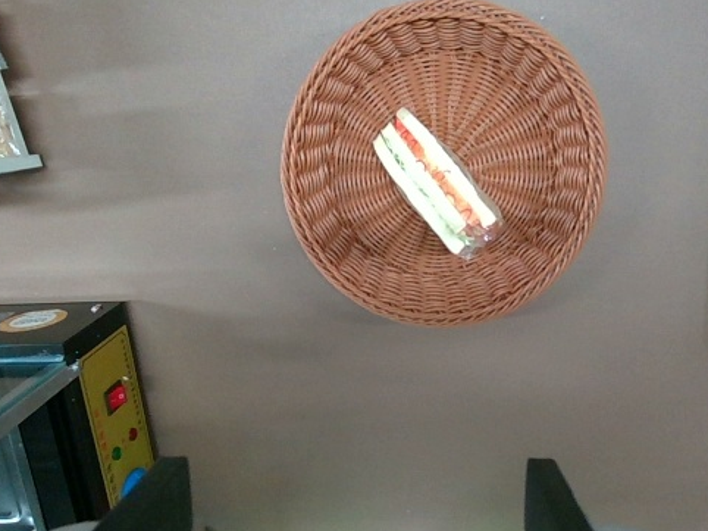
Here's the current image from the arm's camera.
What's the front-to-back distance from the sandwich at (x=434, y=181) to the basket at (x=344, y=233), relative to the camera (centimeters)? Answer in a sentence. The additional distance from the camera to the basket at (x=344, y=233), beyond the sandwich at (x=434, y=181), is 9.8 centimetres.
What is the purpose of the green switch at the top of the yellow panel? The switch at the top of the yellow panel is red rather than green, and its purpose cannot be determined from the picture.
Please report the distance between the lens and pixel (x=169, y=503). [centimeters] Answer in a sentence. Relative to the camera, pixel (x=169, y=503) sits at a depth of 13.8 centimetres.
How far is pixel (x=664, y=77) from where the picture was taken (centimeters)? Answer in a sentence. From where the picture was taken, pixel (x=664, y=77) is about 51.7 centimetres away.
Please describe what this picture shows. The picture shows a wrapped sandwich in a round brown wicker basket on a plain grey surface, with part of a black and yellow appliance at the lower left, part of a pale object at the left edge, and two dark gripper fingers at the bottom.
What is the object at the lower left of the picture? A black and yellow appliance.
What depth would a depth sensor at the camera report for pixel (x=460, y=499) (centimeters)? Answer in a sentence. The distance from the camera to pixel (x=460, y=499) is 66.8 centimetres.
